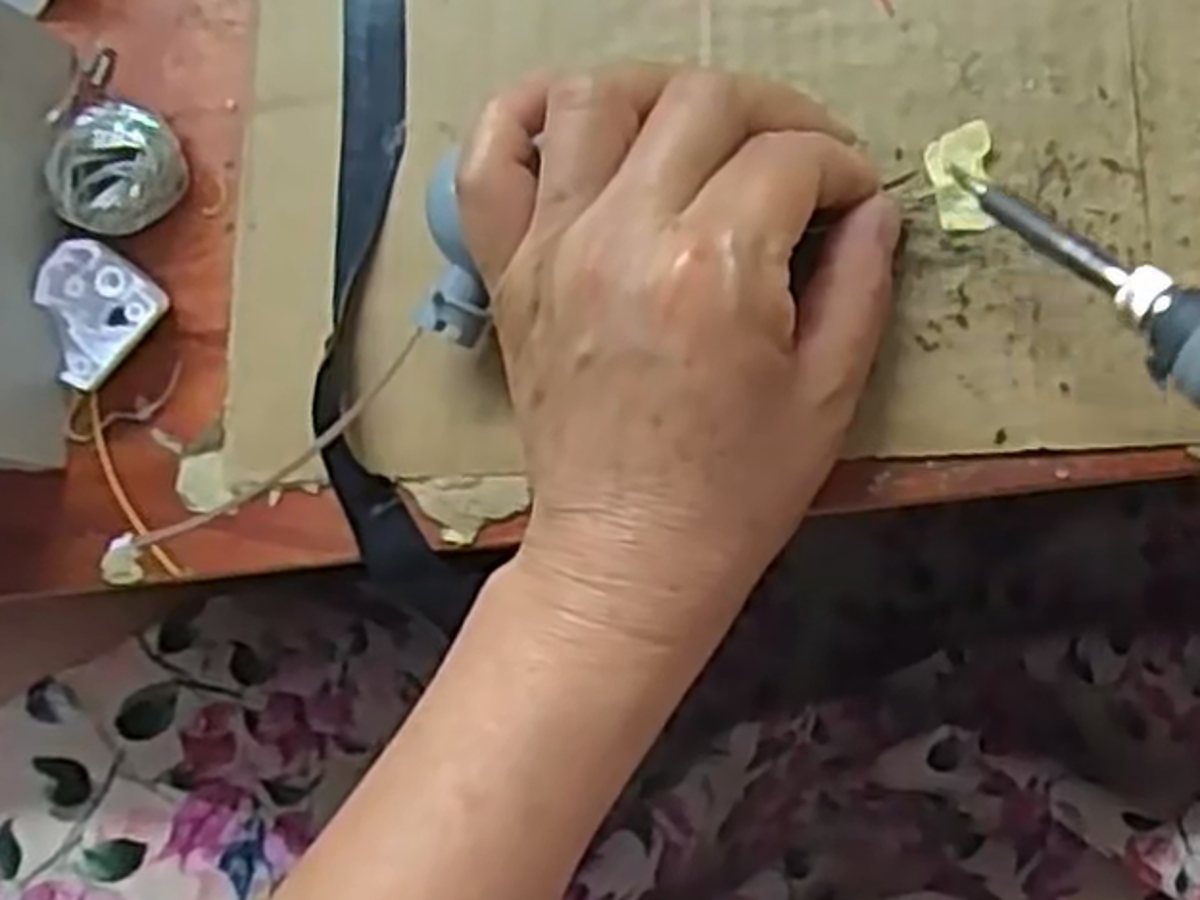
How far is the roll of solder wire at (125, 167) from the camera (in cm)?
34.5
